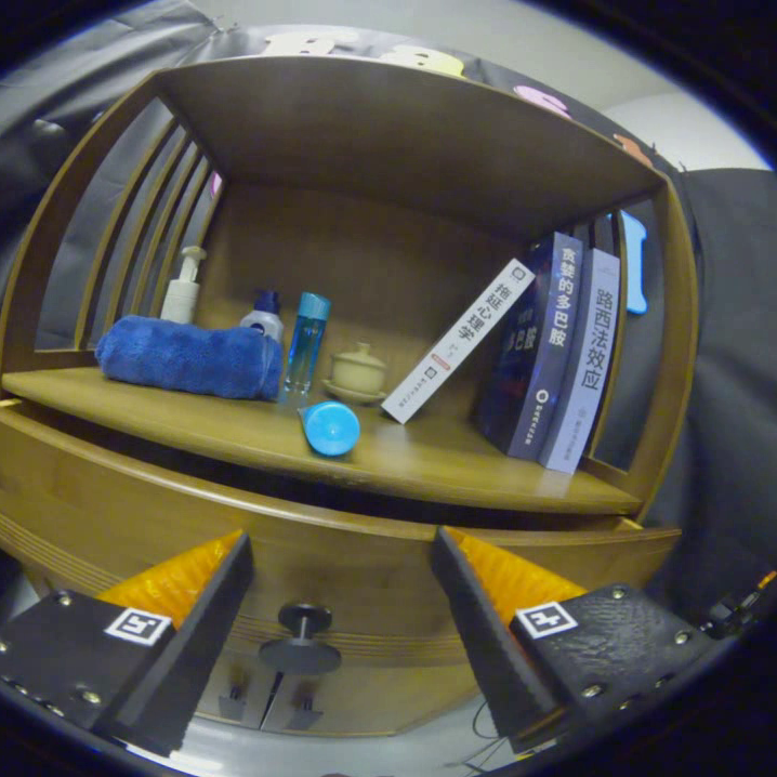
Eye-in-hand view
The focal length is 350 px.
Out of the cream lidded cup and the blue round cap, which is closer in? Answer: The blue round cap
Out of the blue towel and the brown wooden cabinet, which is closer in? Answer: The brown wooden cabinet
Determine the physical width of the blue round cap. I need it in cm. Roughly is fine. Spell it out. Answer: Three centimetres
